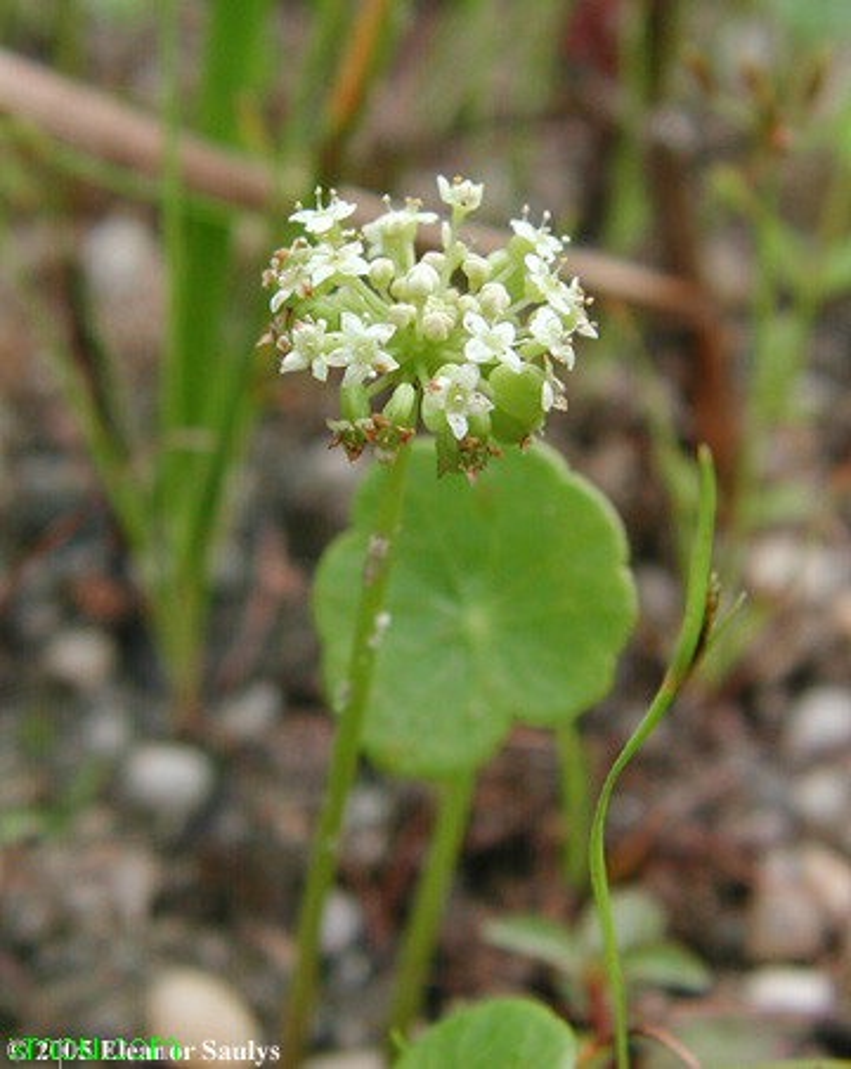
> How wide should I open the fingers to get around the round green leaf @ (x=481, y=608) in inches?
About 1.0 inches.
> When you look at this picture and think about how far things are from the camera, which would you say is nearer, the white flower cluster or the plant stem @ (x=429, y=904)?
The white flower cluster.
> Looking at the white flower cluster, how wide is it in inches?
About 0.7 inches.
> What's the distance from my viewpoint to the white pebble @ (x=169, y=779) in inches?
About 6.2 inches.
